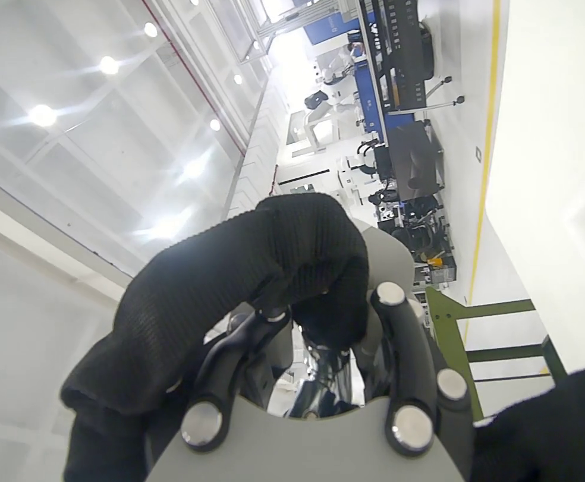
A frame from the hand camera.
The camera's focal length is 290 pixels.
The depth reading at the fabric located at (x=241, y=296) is 7 centimetres.
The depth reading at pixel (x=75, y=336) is 296 centimetres.
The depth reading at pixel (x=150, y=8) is 391 centimetres.
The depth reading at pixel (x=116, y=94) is 349 centimetres.
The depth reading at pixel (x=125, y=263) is 334 centimetres.
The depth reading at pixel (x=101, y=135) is 332 centimetres.
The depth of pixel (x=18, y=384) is 251 centimetres.
